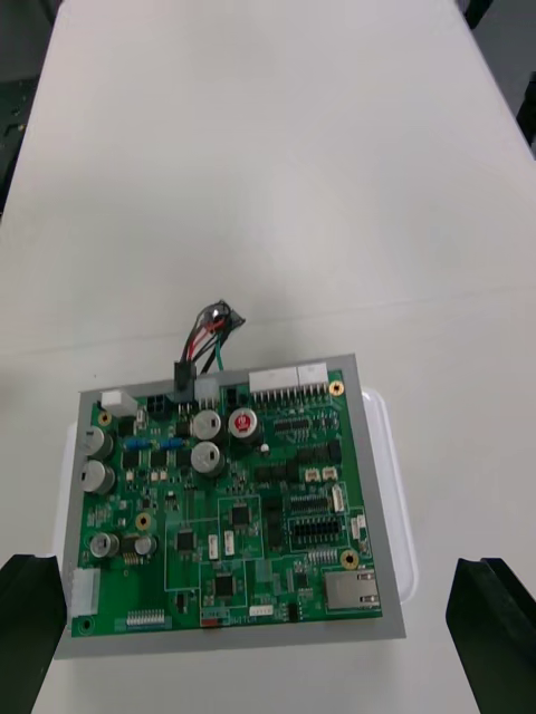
will need to grip the board, how wide is it 16.9 cm
What's the depth of the board in this frame? 24.9 cm
